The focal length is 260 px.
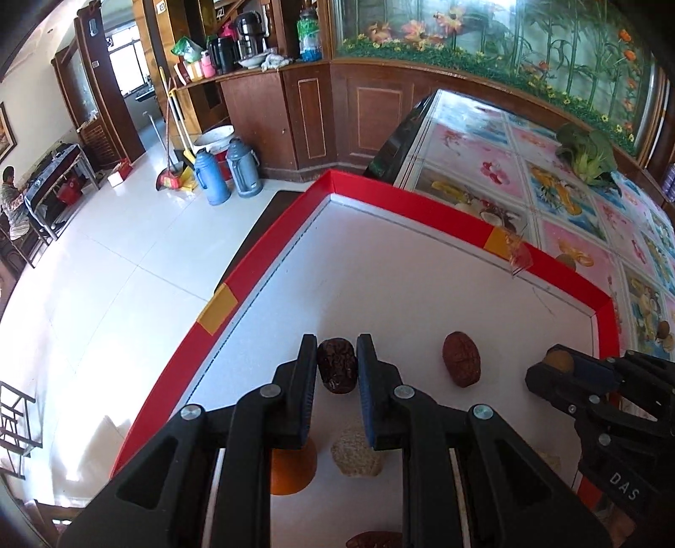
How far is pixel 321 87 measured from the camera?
1.050 m

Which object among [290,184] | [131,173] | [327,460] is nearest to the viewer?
[327,460]

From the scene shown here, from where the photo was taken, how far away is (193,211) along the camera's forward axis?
4.748 feet

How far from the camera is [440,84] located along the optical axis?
84.8cm

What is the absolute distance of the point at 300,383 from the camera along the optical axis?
8.9 centimetres

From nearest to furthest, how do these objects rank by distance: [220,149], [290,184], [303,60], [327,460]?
[327,460], [303,60], [220,149], [290,184]

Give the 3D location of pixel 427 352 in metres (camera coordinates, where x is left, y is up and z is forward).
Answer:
(-0.050, -0.040, 0.130)

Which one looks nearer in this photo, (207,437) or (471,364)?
(207,437)

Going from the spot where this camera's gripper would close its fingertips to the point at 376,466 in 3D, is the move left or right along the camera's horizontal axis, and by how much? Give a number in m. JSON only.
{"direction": "right", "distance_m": 0.018}

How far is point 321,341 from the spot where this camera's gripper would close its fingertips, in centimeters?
0.8

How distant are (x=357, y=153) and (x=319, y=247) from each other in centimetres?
137.6

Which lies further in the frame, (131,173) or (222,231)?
(131,173)

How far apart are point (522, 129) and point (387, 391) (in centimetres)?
55.4

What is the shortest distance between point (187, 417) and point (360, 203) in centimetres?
17.1

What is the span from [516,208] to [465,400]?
207 millimetres

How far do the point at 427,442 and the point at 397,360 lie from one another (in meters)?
0.071

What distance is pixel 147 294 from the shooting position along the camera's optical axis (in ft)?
3.621

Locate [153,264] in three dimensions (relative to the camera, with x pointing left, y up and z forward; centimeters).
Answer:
(103.2, 7.9, 122.2)

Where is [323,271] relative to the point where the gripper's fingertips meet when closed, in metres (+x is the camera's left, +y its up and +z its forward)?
(0.006, 0.039, 0.029)

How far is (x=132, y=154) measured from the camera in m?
2.183

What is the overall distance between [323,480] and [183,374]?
86 mm

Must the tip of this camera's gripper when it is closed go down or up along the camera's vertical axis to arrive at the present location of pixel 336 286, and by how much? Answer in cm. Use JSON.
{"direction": "up", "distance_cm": 3.0}

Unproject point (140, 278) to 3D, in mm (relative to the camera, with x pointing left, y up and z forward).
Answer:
(1095, -3, 1168)

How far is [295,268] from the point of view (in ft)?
0.525

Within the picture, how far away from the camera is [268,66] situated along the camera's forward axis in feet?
2.938

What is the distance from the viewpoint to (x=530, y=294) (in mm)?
149

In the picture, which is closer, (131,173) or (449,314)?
(449,314)
